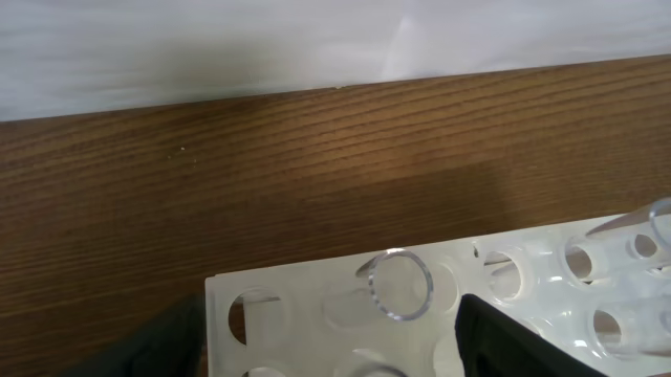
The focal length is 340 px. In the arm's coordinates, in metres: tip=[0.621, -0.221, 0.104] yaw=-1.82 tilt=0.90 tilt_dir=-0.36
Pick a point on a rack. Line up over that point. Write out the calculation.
Rack: at (315, 304)
Where the gripper would land: (325, 318)
Error right in the image ≈ -0.003 m
Error up in the image ≈ 0.003 m
Image right, in the arm's axes = (cos(yaw), sin(yaw)) = (cos(-1.82), sin(-1.82)) = (-0.247, -0.969)
Image up, in the arm's axes = (-sin(yaw), cos(yaw)) = (0.969, -0.247)
Move = error right · image right + error up · image up = -0.003 · (-0.247, -0.969) + 0.003 · (0.969, -0.247) = (0.004, 0.002) m
New position = tip + move = (0.621, -0.221) + (0.004, 0.002) = (0.625, -0.219) m
Length of the move = √(0.004² + 0.002²) = 0.004 m
Already lined up (within 0.02 m)? 0.004 < 0.02, so yes
